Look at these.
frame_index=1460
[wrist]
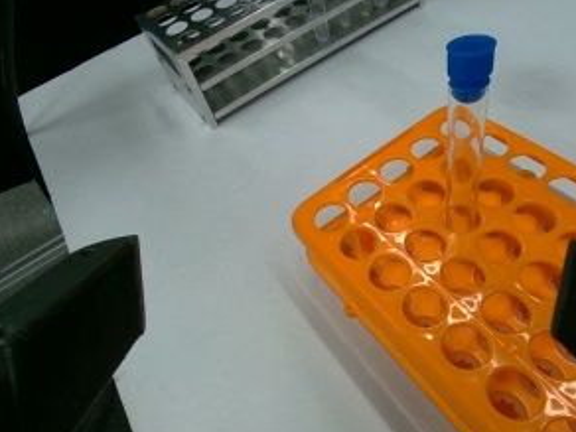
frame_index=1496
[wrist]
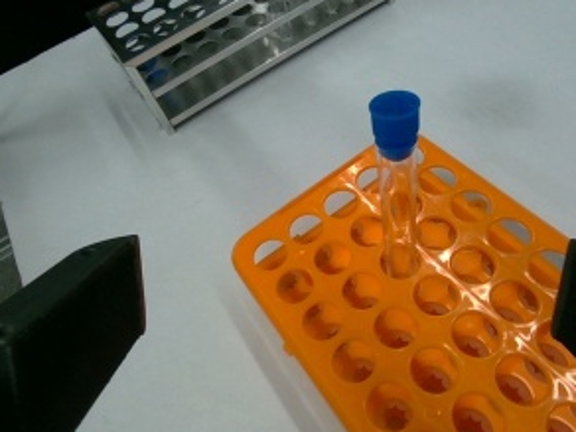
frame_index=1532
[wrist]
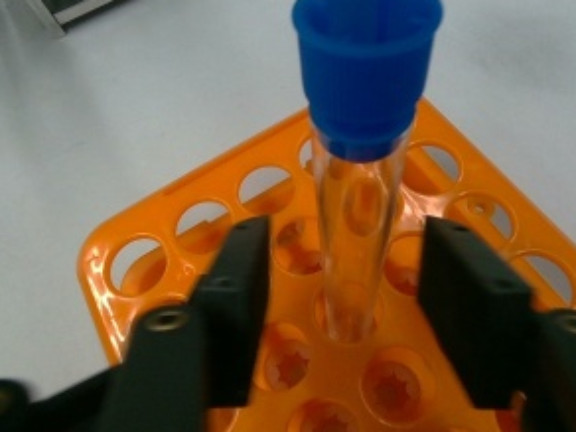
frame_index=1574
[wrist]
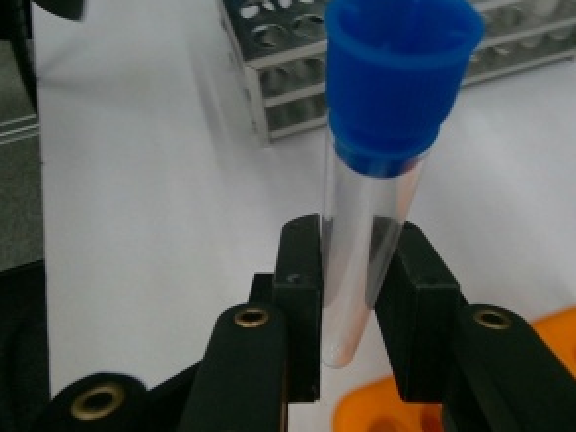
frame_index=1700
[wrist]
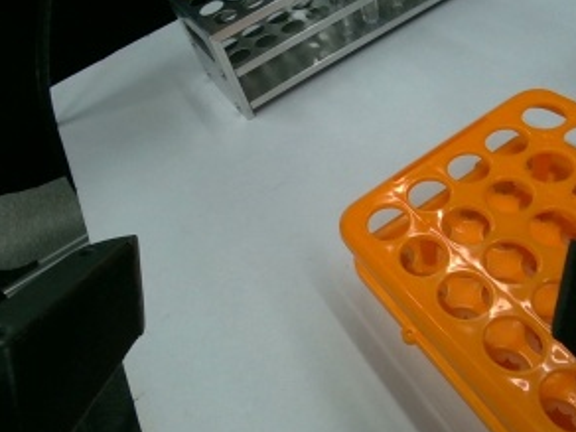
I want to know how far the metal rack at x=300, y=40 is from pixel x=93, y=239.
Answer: 210 mm.
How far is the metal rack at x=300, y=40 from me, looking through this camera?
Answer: 321 mm.
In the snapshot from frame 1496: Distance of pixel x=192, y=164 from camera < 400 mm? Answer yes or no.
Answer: Yes.
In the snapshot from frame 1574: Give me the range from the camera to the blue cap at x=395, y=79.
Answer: 38 mm.
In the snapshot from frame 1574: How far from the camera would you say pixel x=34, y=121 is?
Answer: 1245 mm.
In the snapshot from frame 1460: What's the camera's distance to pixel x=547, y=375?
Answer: 149 mm.
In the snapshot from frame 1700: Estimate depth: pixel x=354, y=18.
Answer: 342 mm.
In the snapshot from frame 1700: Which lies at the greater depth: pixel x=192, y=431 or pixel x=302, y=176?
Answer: Pixel x=302, y=176.
